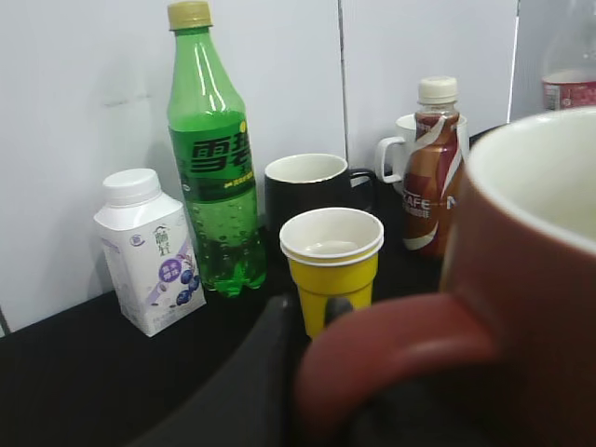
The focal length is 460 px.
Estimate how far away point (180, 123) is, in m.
0.345
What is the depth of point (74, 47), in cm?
36.4
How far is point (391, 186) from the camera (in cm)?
59.8
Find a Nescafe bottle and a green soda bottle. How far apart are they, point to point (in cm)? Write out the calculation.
Nescafe bottle: pixel (435, 165), depth ≈ 40.1 cm
Green soda bottle: pixel (206, 111), depth ≈ 34.2 cm
Gap in the image plane ≈ 19.2 cm
Depth gap = 40.1 − 34.2 = 5.9 cm
Distance = √(gap in the image plane² + depth gap²) = √(19.2² + 5.9²) = 20.1 cm
